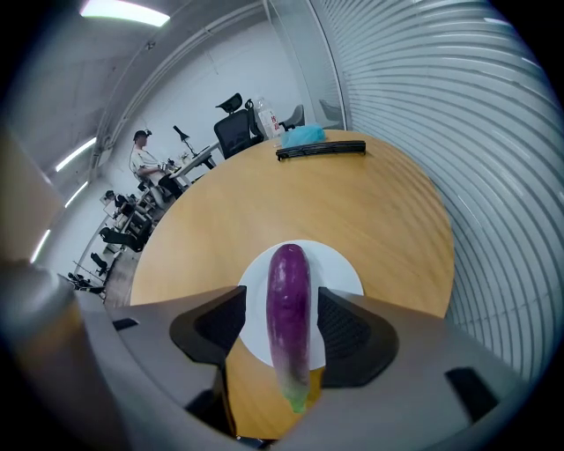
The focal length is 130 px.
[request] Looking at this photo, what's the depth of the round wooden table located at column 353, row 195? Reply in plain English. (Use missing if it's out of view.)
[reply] The round wooden table located at column 353, row 195 is at a depth of 8.8 inches.
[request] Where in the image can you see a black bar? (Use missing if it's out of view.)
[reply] column 322, row 150
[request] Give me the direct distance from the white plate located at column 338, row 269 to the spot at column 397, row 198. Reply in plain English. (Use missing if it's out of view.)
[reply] Measured in 3D, the distance from the white plate located at column 338, row 269 to the spot at column 397, row 198 is 6.6 inches.
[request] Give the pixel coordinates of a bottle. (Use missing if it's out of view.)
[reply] column 263, row 118
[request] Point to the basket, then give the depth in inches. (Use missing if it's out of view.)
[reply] missing
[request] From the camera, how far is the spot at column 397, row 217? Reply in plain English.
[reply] By my estimate, the spot at column 397, row 217 is 6.6 inches from the camera.
